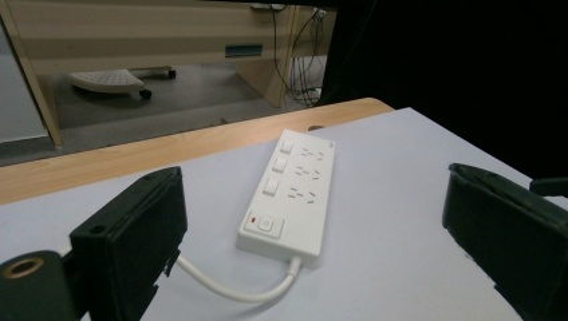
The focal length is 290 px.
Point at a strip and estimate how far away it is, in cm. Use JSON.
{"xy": [291, 194], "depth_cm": 34.5}
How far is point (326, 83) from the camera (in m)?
1.621
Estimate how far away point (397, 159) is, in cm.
48.7
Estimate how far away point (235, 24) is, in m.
1.411
